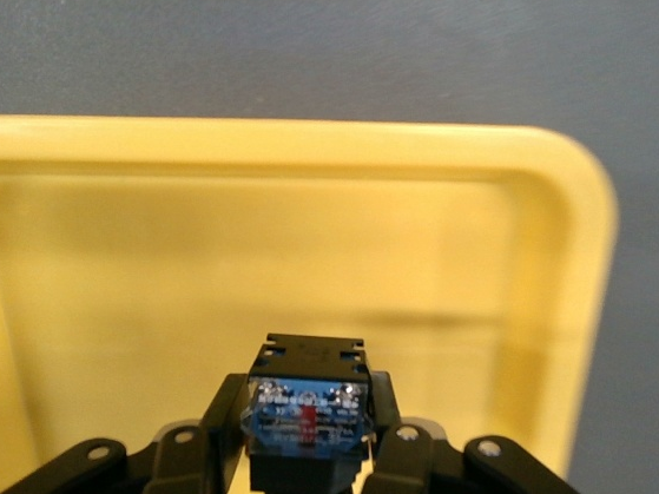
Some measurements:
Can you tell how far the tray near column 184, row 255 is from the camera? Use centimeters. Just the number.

18.9

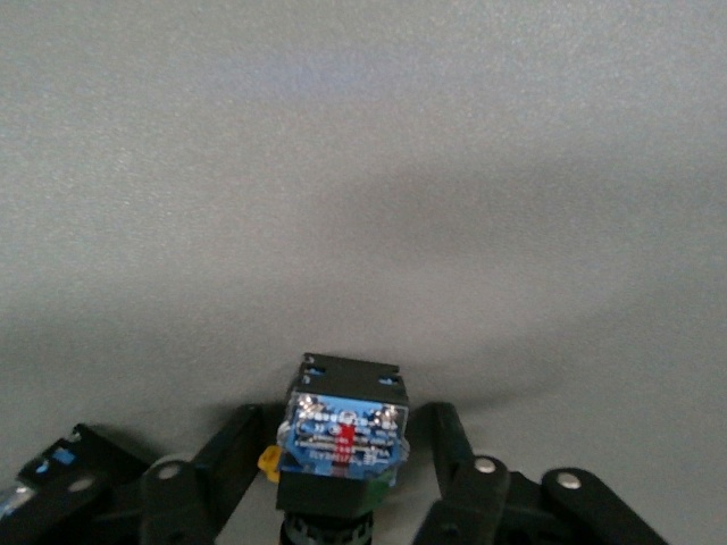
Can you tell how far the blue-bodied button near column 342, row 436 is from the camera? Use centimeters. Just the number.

12.5

